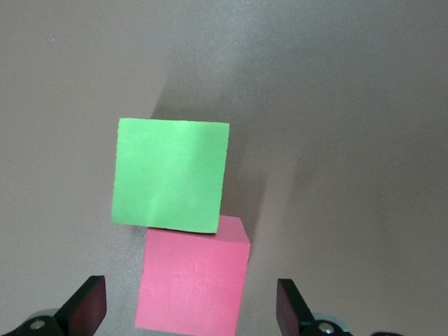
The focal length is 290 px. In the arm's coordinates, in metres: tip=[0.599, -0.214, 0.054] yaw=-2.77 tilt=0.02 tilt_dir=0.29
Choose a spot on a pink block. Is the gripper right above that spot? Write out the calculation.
Pink block: pixel (193, 270)
Spot straight below the gripper: (191, 291)
Offset right in the picture ≈ 0.002 m
Offset up in the picture ≈ 0.013 m
Picture right, in the arm's axes = (cos(yaw), sin(yaw)) = (cos(-2.77), sin(-2.77)) = (-0.932, -0.363)
Picture up, in the arm's axes = (-sin(yaw), cos(yaw)) = (0.363, -0.932)
Move = offset right × picture right + offset up × picture up = 0.002 × (-0.932, -0.363) + 0.013 × (0.363, -0.932) = (0.003, -0.013) m
Goal = tip + move = (0.599, -0.214) + (0.003, -0.013) = (0.602, -0.227) m
Length of the move = √(0.003² + (-0.013)²) = 0.013 m
Lined up (within 0.02 m)? 0.013 < 0.02, so yes
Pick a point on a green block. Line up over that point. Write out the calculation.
Green block: pixel (170, 161)
Spot straight below the gripper: (191, 291)
Offset right in the picture ≈ -0.009 m
Offset up in the picture ≈ 0.075 m
Picture right, in the arm's axes = (cos(yaw), sin(yaw)) = (cos(-2.77), sin(-2.77)) = (-0.932, -0.363)
Picture up, in the arm's axes = (-sin(yaw), cos(yaw)) = (0.363, -0.932)
Move = offset right × picture right + offset up × picture up = -0.009 × (-0.932, -0.363) + 0.075 × (0.363, -0.932) = (0.036, -0.067) m
Goal = tip + move = (0.599, -0.214) + (0.036, -0.067) = (0.635, -0.281) m
Length of the move = √(0.036² + (-0.067)²) = 0.076 m
Lined up already (within 0.02 m)? 0.076 ≥ 0.02, so no
